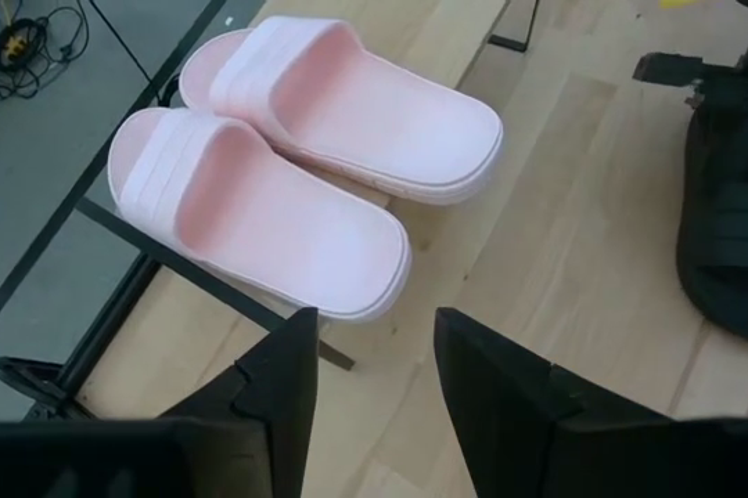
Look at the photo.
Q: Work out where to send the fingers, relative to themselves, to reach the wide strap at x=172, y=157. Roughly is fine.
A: Left: 12 cm; up: 2 cm; forward: 19 cm
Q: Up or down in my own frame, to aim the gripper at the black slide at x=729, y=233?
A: Down
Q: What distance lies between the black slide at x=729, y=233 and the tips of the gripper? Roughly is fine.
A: 41 cm
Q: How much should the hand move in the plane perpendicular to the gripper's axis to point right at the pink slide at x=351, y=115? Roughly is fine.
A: Left: 0 cm; up: 4 cm
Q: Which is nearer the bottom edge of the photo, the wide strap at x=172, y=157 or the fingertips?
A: The fingertips
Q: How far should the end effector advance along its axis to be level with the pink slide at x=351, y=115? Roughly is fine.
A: 22 cm
